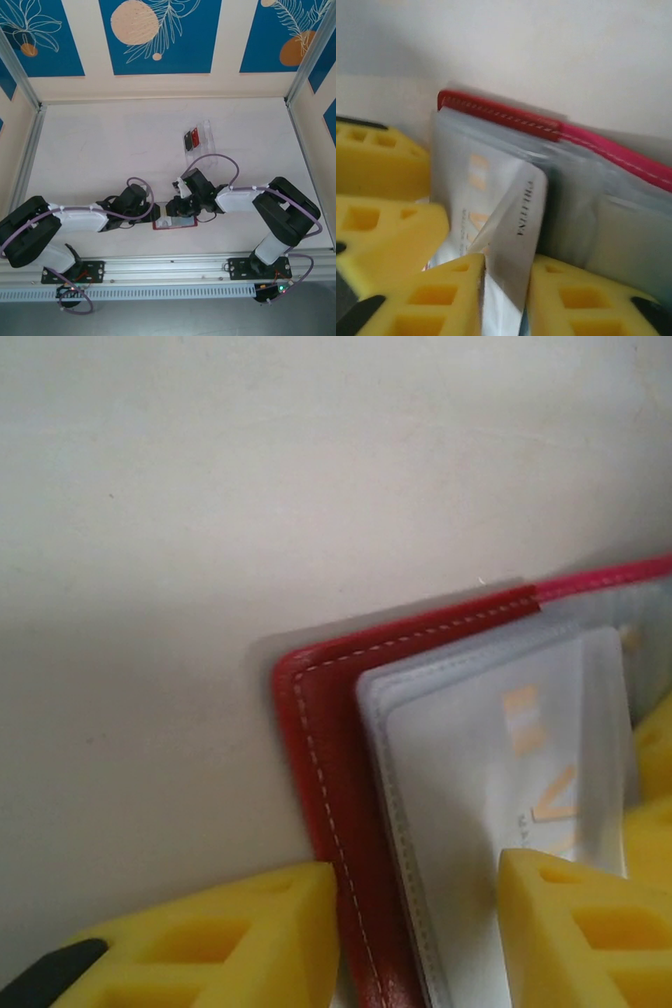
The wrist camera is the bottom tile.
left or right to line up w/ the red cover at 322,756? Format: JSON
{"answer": "left"}
